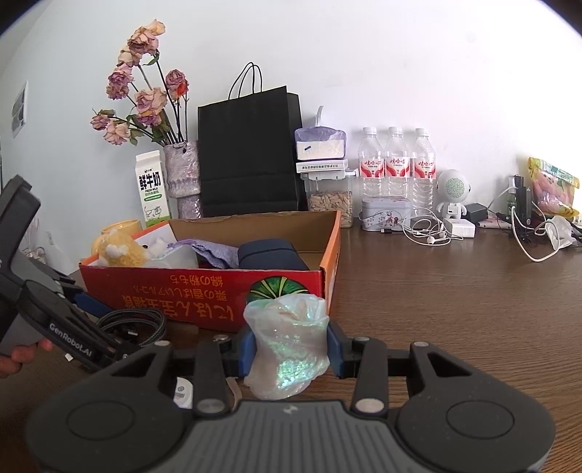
What is the distance between the camera and the surface at 203,141?
Roughly 613 mm.
Roughly how much farther back than the surface at 478,341 is the surface at 494,173?
About 327 mm.
does the surface at 193,116 sit further than 300 mm away from the lens
Return a boolean.
True
What's the depth of the surface at 354,418 in this frame?
Estimated at 51 mm.
Depth ordering question: the surface at 242,309 in front of the surface at 258,145 relative to the camera? Return a boolean.
True
